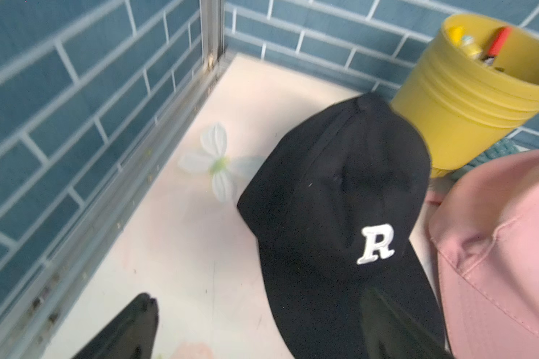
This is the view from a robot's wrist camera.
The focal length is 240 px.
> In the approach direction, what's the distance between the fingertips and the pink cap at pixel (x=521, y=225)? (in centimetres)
10.4
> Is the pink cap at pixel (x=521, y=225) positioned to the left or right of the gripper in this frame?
right
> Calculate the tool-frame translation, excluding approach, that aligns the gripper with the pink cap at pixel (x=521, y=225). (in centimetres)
right: 23.3 and down: 5.9
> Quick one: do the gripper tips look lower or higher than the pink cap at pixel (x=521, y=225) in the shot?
lower
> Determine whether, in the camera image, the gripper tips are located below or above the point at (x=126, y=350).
above
